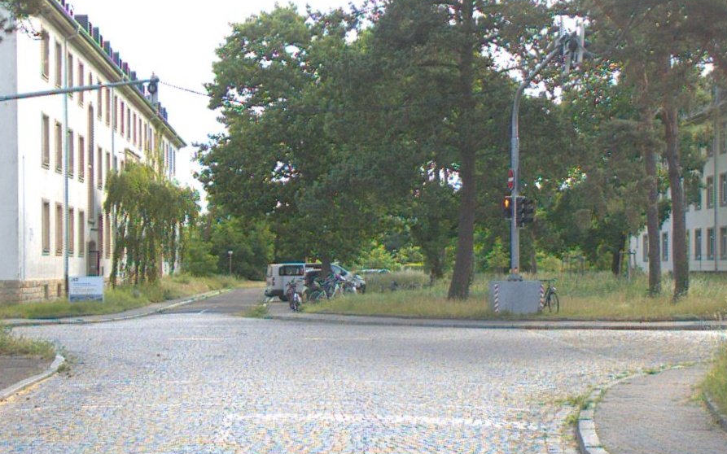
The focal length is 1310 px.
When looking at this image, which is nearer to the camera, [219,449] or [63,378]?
[219,449]

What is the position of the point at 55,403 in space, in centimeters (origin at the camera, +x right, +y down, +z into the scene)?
(-372, 203, 1570)

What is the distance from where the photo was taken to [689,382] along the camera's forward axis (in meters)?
17.5

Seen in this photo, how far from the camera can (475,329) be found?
1262 inches

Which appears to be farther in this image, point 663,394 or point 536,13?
point 536,13

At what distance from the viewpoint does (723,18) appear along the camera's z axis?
118 ft

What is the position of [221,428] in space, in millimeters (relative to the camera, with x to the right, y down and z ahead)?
(-1372, 1861, 12679)

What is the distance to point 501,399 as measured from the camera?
52.3 ft

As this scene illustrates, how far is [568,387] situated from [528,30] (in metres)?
23.2

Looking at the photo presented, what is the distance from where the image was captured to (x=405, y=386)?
17.5m

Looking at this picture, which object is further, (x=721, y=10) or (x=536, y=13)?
(x=536, y=13)

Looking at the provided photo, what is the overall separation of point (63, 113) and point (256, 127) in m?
9.19

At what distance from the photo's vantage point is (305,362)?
2138 cm

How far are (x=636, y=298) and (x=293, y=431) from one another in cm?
3443

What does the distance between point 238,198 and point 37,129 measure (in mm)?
9285

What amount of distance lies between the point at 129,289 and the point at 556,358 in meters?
42.3

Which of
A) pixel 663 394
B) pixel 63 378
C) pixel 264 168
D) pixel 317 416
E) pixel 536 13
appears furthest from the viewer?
pixel 264 168

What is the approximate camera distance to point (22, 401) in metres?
16.4

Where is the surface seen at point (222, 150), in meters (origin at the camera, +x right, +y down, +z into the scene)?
(-6.32, -3.25, 58.79)

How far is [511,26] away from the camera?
40227mm

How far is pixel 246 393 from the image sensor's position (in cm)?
1613

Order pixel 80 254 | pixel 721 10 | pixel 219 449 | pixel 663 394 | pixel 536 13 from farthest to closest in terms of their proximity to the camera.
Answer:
pixel 80 254, pixel 536 13, pixel 721 10, pixel 663 394, pixel 219 449

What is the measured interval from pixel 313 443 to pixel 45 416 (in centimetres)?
410
